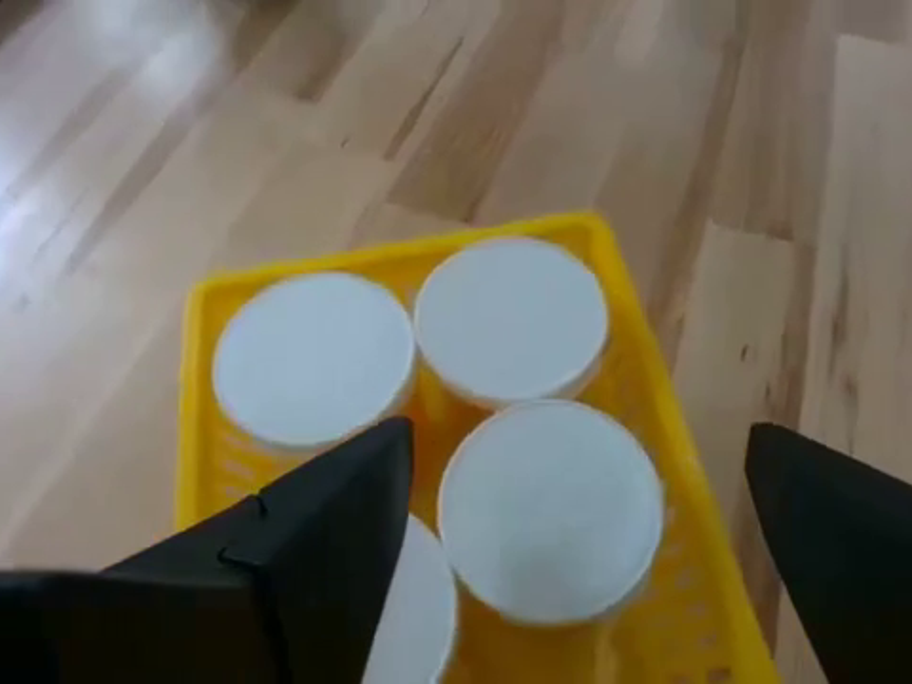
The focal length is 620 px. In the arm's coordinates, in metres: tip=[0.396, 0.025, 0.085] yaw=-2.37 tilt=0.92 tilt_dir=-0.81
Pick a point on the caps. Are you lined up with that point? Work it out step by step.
Caps: at (569, 456)
Going straight down, the gripper lands at: (584, 482)
Error right in the picture ~ -0.002 m
Error up in the picture ~ 0.005 m
Picture right, in the arm's axes = (cos(yaw), sin(yaw)) = (cos(-2.37), sin(-2.37)) = (-0.717, -0.697)
Picture up, in the arm's axes = (-sin(yaw), cos(yaw)) = (0.697, -0.717)
Move = error right * picture right + error up * picture up = -0.002 * (-0.717, -0.697) + 0.005 * (0.697, -0.717) = (0.005, -0.002) m
Goal = tip + move = (0.396, 0.025) + (0.005, -0.002) = (0.401, 0.023) m
Length of the move = sqrt(0.005**2 + (-0.002)**2) = 0.005 m
Lined up (within 0.02 m)? 0.005 < 0.02, so yes
